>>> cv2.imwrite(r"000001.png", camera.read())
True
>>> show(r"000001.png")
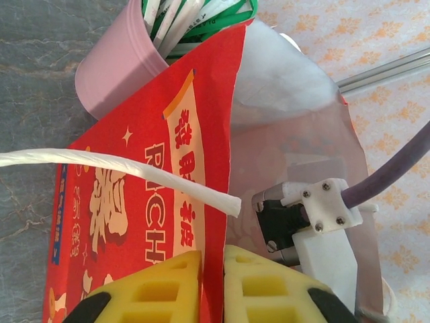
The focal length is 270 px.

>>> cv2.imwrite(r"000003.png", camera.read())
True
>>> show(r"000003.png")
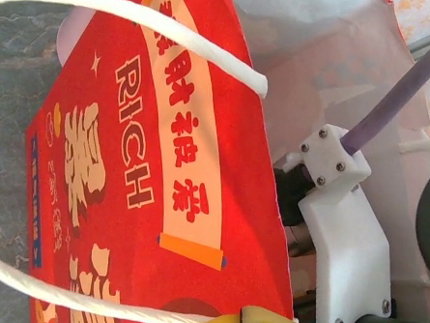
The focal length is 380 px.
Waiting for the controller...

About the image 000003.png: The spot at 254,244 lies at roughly 11.6 centimeters from the camera.
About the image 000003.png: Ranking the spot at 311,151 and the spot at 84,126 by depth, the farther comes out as the spot at 84,126.
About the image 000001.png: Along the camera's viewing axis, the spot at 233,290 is 6.2 centimeters out.
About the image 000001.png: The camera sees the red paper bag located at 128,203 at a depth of 15.1 centimeters.
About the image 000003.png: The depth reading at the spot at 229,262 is 12.4 centimeters.
